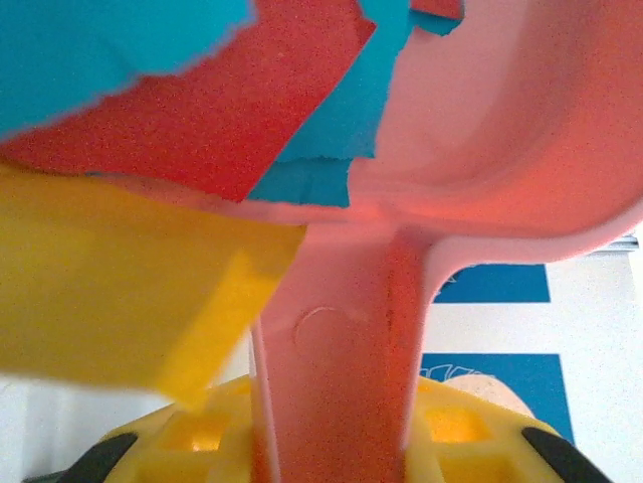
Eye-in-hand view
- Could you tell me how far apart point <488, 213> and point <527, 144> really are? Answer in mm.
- about 22 millimeters
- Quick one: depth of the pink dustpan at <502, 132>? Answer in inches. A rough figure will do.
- about 3 inches
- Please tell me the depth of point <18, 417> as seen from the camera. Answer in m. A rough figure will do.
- about 0.37 meters
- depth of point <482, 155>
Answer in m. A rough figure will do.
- about 0.09 meters
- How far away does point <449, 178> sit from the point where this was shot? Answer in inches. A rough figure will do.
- about 3 inches
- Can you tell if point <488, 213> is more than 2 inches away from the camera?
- yes
